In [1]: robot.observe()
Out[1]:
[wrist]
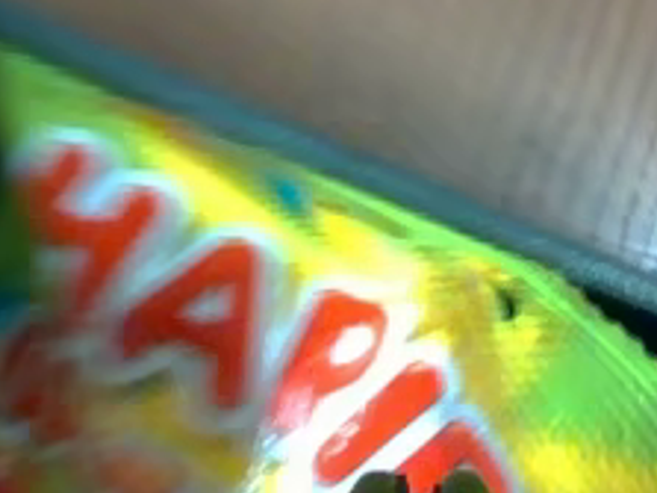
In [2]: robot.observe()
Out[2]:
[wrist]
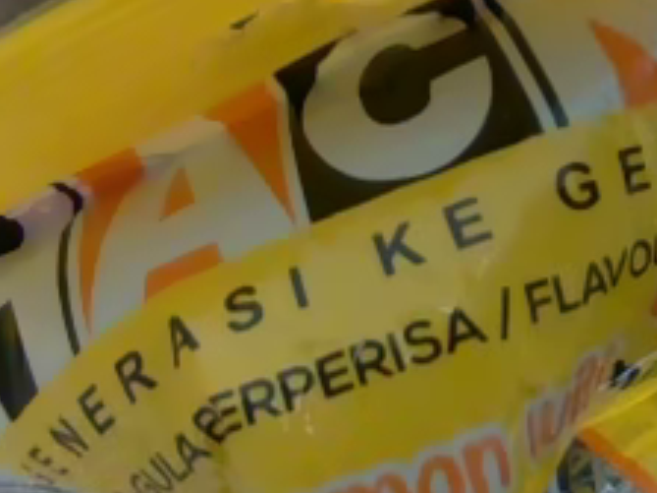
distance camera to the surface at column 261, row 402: 7.3 cm.
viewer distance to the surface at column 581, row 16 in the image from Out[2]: 7.4 cm.
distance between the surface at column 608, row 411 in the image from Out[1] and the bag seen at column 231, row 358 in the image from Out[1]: 4.8 cm.
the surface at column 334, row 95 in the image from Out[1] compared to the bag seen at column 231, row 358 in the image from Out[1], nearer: The bag seen at column 231, row 358 in the image from Out[1].
